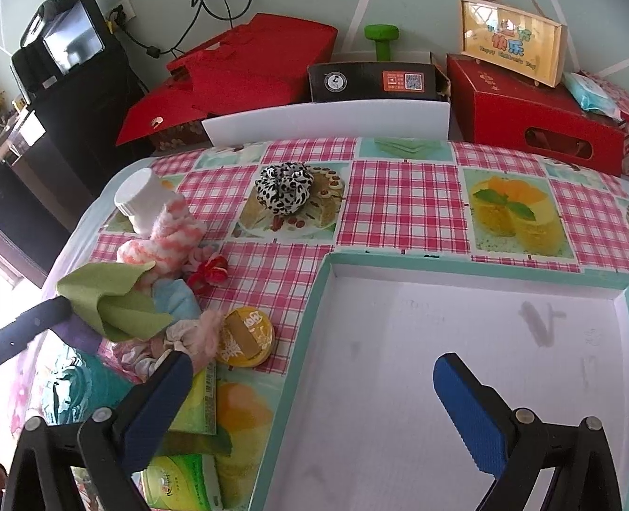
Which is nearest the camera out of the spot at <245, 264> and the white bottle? white bottle
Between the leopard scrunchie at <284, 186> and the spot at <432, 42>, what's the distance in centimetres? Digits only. 53
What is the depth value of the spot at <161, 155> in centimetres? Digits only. 67
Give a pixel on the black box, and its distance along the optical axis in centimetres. <371, 81>, 34 cm
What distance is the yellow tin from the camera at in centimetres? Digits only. 20
